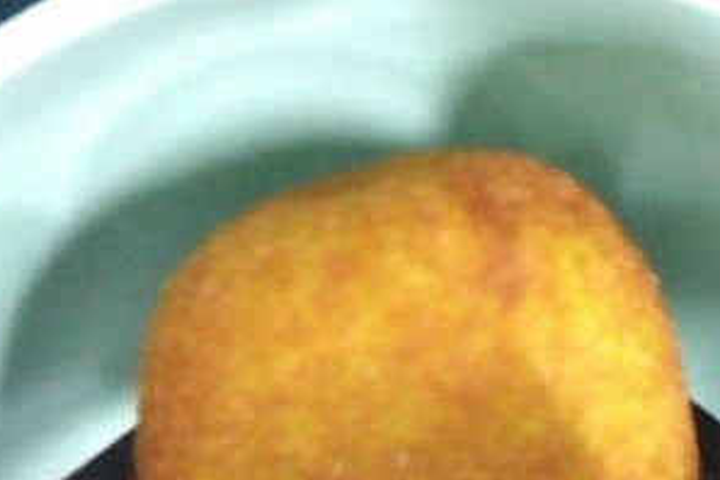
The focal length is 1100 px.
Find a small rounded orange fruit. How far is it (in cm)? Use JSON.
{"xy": [423, 452], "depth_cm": 9.0}
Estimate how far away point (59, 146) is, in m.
0.10
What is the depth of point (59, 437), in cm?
12.5
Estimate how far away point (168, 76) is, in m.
0.10
